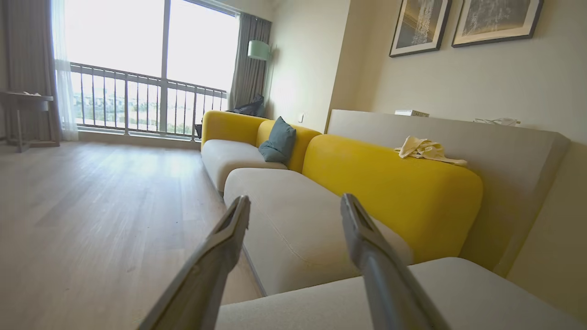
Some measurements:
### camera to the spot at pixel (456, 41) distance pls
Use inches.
The camera is separated from the spot at pixel (456, 41) by 53.6 in.

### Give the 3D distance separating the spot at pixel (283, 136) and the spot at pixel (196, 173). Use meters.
The straight-line distance between the spot at pixel (283, 136) and the spot at pixel (196, 173) is 1.080 m.

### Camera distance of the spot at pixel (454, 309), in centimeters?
The spot at pixel (454, 309) is at a depth of 54.5 cm.

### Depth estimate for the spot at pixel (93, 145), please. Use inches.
The spot at pixel (93, 145) is at a depth of 103.1 in.

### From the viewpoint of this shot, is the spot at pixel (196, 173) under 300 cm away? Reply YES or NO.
YES.

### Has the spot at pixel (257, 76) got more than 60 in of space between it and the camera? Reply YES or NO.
YES.

